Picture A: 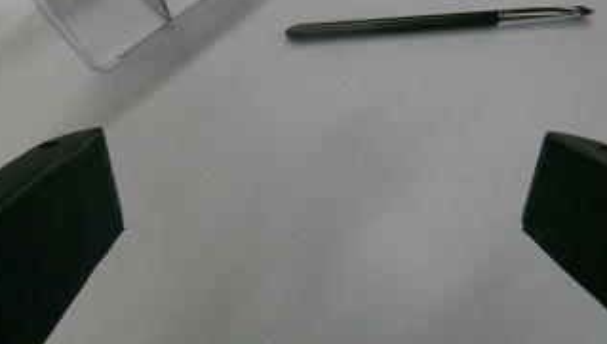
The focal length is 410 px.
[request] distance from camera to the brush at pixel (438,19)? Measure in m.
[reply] 0.204
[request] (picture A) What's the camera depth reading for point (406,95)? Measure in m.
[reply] 0.194
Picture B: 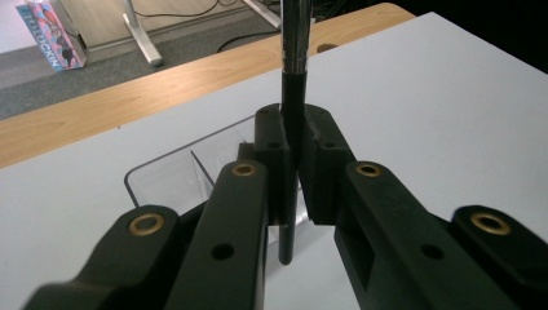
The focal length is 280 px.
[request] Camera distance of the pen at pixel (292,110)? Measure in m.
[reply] 0.103
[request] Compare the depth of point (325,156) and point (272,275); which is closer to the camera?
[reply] point (325,156)
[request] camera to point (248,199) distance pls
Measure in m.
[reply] 0.068
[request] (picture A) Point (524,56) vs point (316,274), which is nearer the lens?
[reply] point (316,274)
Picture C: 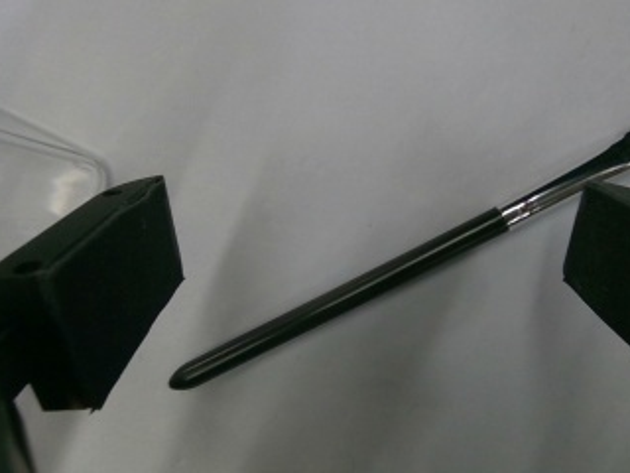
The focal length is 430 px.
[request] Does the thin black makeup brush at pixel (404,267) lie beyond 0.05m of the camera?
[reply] Yes.
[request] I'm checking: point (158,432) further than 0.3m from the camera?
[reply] No.
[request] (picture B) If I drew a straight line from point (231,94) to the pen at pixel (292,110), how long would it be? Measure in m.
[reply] 0.275
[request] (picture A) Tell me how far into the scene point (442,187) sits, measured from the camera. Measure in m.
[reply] 0.179
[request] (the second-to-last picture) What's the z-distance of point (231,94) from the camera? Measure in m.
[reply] 0.364
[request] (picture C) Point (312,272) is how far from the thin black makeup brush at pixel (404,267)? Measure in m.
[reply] 0.027
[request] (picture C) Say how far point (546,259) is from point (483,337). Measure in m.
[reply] 0.029
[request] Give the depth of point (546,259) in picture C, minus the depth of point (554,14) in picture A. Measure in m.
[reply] -0.092
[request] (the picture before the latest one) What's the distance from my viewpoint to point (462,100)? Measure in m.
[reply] 0.394
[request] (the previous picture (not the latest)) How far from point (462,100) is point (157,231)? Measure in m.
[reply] 0.453
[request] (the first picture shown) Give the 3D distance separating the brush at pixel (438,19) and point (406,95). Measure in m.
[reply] 0.044
